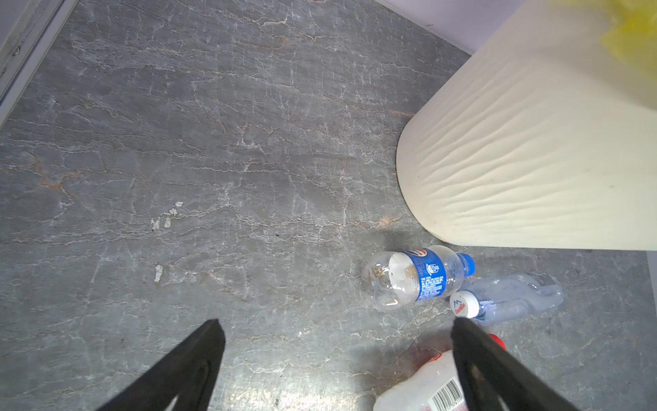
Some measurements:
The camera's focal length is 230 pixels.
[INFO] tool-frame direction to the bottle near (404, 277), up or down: down
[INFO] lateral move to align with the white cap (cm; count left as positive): -17.5
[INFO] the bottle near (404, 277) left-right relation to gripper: right
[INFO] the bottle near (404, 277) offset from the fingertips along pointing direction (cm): 13.0
